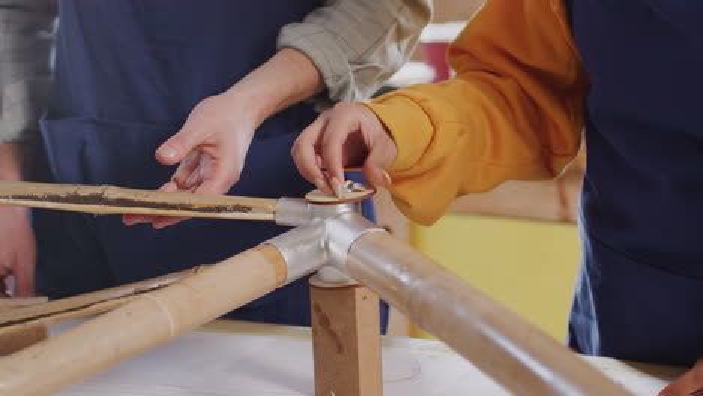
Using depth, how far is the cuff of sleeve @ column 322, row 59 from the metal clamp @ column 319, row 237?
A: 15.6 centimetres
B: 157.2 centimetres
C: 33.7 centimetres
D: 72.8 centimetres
C
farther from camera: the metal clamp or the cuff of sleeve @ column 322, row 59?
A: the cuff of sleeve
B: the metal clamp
A
